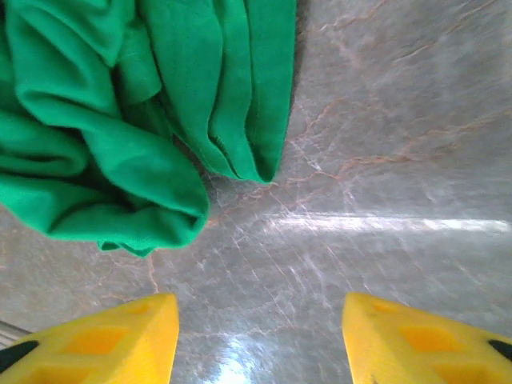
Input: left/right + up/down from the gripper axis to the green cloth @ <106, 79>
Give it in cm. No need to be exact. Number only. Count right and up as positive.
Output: [-6, 6]
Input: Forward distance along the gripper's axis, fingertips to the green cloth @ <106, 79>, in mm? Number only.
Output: 57
